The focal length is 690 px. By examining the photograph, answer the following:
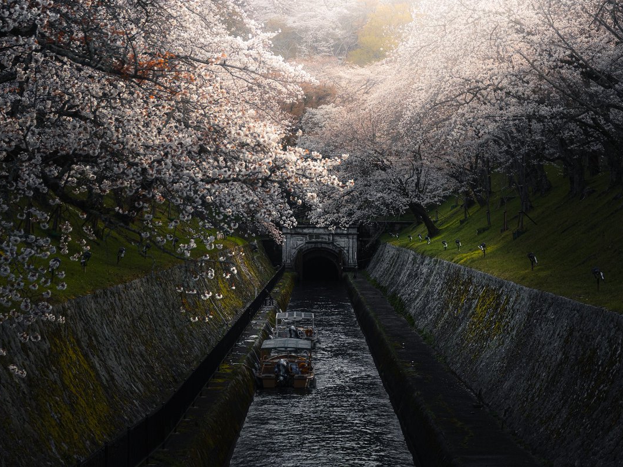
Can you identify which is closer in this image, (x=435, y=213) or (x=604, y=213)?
(x=604, y=213)

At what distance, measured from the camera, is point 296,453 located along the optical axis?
22279 mm

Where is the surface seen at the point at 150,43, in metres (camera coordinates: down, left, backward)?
(-4.23, 3.59, -15.33)

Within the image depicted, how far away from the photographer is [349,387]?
101 ft

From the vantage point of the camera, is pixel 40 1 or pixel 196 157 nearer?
pixel 40 1

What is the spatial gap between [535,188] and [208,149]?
3665 cm

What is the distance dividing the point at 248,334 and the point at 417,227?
38.0 m

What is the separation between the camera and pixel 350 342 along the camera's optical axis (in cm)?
4118

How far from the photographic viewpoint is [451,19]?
27957 millimetres

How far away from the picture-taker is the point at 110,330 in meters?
19.3

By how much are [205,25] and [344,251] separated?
5845 cm

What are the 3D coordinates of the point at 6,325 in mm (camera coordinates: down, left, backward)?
(1831, 6067, -13760)

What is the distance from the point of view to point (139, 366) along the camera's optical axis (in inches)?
802

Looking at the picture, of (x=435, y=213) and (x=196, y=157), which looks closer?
(x=196, y=157)

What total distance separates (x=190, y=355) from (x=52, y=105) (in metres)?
13.7

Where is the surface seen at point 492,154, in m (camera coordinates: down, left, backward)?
(-5.21, -11.91, -44.87)

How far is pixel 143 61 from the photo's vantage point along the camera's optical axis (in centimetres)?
1401

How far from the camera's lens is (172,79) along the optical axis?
47.9ft

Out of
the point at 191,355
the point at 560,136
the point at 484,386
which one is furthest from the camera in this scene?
the point at 560,136

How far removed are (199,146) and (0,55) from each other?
403 centimetres

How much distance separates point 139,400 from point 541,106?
1704 centimetres

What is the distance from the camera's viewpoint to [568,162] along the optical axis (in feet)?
111

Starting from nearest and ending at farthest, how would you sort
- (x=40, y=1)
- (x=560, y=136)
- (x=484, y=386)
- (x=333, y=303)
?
(x=40, y=1) < (x=484, y=386) < (x=560, y=136) < (x=333, y=303)
